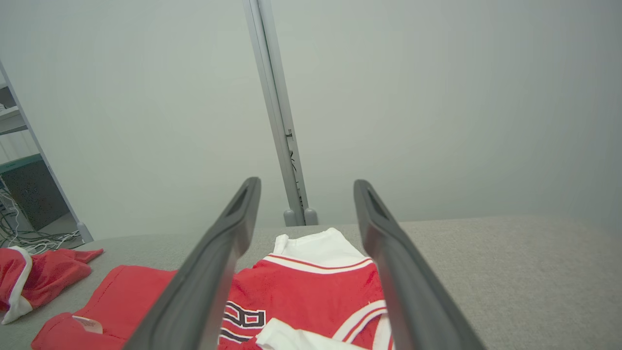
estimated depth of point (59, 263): 38.4 centimetres
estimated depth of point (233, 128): 71.5 centimetres
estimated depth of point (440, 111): 59.7 centimetres
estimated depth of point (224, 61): 64.7 centimetres
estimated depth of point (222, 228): 7.8 centimetres
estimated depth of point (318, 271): 31.9 centimetres
